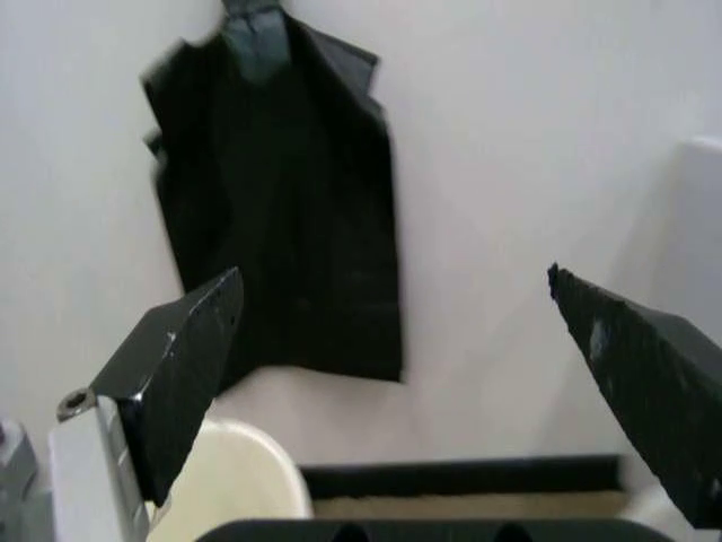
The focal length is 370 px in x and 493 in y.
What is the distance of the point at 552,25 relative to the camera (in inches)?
15.27

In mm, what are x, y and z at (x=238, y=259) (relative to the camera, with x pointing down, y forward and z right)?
(-13, 483, -157)

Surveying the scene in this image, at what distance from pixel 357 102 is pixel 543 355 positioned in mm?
348

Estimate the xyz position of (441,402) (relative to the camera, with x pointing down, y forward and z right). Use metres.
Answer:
(0.140, 0.529, 0.122)

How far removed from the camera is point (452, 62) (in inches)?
15.89

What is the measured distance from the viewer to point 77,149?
0.462m

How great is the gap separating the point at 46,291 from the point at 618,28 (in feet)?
2.529

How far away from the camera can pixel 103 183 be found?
0.472 metres

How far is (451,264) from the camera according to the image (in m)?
0.469

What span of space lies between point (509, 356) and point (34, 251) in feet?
2.188

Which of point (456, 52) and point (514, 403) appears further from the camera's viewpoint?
point (514, 403)

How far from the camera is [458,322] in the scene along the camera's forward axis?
48.9cm

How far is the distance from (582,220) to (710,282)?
0.152m

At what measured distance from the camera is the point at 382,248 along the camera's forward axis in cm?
45.9

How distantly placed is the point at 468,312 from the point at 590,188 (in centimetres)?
18.0

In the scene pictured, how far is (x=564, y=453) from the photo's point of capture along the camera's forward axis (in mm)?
548

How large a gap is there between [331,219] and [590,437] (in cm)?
44.8

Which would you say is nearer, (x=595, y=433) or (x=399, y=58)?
(x=399, y=58)

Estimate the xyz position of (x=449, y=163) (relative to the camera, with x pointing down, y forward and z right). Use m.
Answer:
(-0.097, 0.434, 0.109)

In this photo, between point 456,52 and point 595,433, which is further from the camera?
point 595,433

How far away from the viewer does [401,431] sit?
0.555 metres
